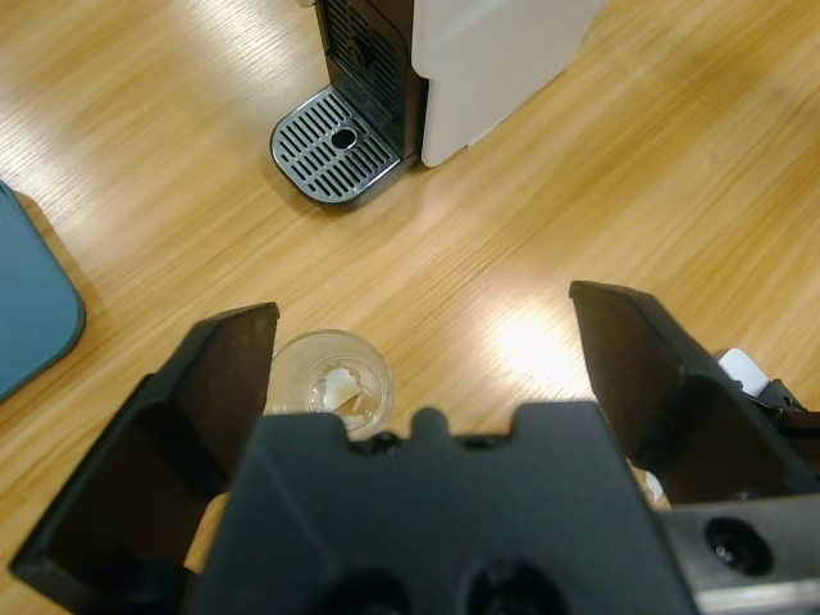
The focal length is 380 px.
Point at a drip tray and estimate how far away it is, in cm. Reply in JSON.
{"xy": [326, 146], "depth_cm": 28.8}
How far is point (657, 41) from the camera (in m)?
0.356
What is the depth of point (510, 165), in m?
0.323
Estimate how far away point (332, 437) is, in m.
0.056
